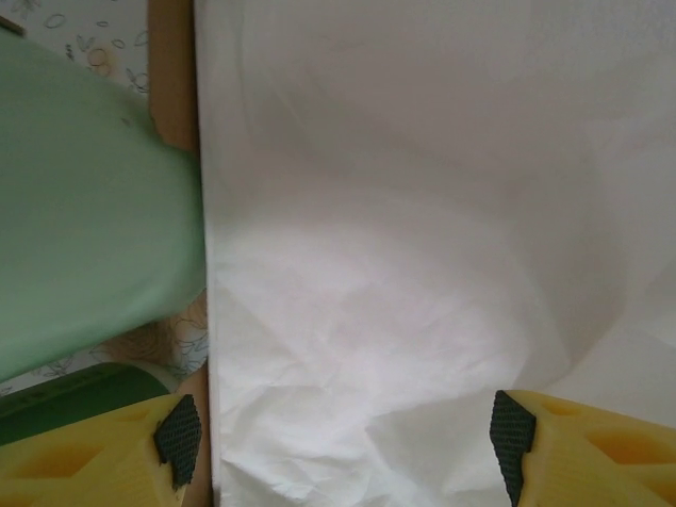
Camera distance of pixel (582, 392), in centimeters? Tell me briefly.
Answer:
About 13.0 centimetres.
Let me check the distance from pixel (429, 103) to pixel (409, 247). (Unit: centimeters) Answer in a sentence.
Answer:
It's about 4.6 centimetres.
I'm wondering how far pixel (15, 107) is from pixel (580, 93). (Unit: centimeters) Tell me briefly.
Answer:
roughly 14.8 centimetres
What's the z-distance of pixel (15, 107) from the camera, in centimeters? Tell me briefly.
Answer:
About 8.7 centimetres.
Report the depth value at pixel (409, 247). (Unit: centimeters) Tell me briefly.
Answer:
Roughly 13.7 centimetres.
